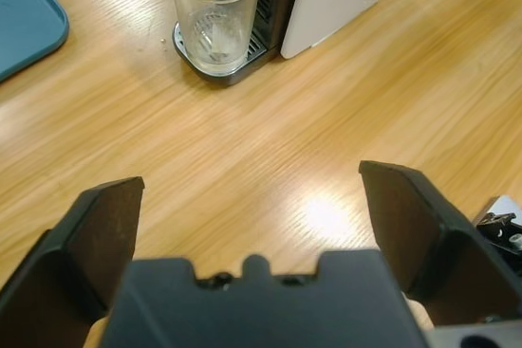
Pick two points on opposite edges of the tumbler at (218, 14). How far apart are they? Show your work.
Real size ≈ 6.4 cm
Opposite edges: (177, 14), (254, 14)
Size in the image = 254 − 177 = 77 px
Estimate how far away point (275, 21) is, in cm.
26.4
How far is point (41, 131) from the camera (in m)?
0.28
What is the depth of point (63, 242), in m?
0.07
